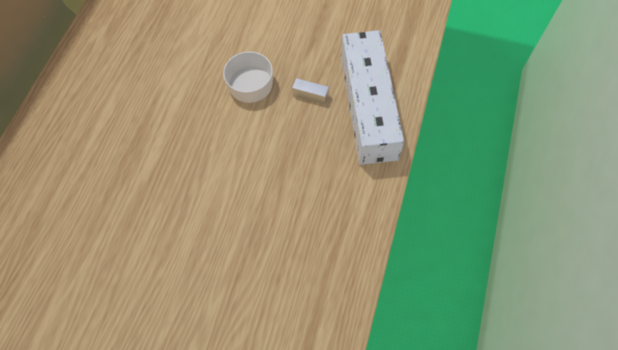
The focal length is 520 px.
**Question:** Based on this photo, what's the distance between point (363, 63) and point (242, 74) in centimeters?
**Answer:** 21.2

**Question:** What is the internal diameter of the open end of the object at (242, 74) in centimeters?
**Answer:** 7.7

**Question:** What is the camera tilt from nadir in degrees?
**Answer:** 25

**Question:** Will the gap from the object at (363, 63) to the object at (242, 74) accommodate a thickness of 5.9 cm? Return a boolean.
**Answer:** true

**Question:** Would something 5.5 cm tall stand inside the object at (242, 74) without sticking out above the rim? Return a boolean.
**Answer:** false

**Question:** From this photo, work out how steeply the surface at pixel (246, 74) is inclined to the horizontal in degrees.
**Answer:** 0

